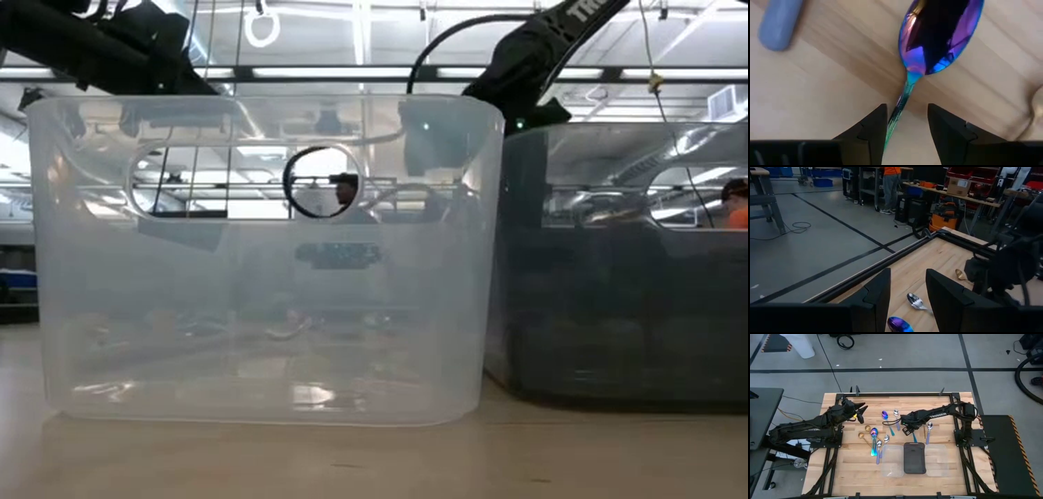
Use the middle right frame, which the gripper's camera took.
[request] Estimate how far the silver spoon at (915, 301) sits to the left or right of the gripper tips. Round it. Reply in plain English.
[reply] 4 cm to the right, more or less.
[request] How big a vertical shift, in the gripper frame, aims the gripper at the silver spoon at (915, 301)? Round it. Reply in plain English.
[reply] About 19 cm down.
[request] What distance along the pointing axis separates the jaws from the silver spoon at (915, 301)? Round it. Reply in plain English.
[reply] 21 cm more.
